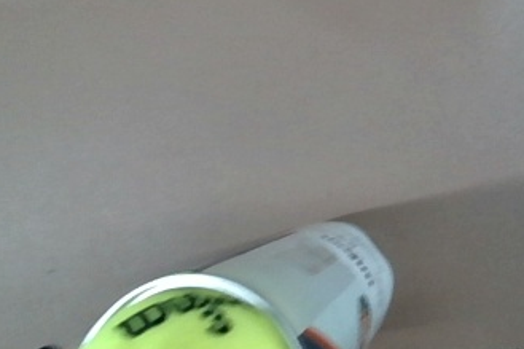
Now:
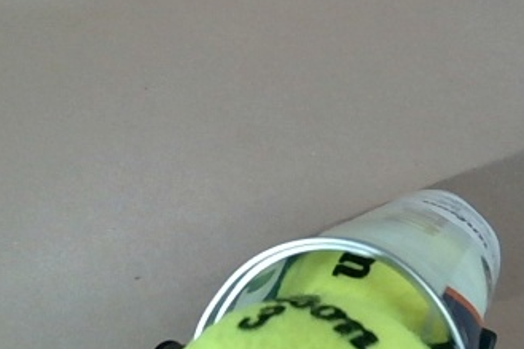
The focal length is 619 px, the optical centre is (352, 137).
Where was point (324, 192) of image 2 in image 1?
[240, 210]
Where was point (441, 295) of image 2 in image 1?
[298, 337]
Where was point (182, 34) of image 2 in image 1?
[124, 44]
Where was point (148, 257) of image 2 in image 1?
[65, 253]
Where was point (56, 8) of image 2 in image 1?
[4, 2]
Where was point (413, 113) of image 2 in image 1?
[331, 148]
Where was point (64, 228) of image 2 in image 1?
out of view
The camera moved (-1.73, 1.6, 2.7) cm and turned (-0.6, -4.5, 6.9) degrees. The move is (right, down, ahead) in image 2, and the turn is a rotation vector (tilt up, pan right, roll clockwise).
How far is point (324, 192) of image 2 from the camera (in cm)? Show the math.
In image 1: (240, 210)
Lens distortion: small
Corrected for the turn = (240, 210) rotated by (0.6, 4.5, -6.9) degrees = (299, 213)
Parallax in x = 299 − 324 = -25 px
Pixels from centre = 299 − 352 = -53 px
Depth = (focal length × move right − pixels from centre × move ahead) / parallax = (619 × (-1.73) − (-53) × 2.7) / (-25) = (-1070.87 − (-143.1)) / (-25) = -927.77 / (-25) = 37.1 cm
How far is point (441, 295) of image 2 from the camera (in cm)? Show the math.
In image 1: (298, 337)
Lens distortion: small
Corrected for the turn = (298, 337) rotated by (0.6, 4.5, -6.9) degrees = (371, 332)
Parallax in x = 371 − 441 = -70 px
Pixels from centre = 371 − 352 = 19 px
Depth = (focal length × move right − pixels from centre × move ahead) / parallax = (619 × (-1.73) − 19 × 2.7) / (-70) = (-1070.87 − 51.3) / (-70) = -1122.17 / (-70) = 16.0 cm
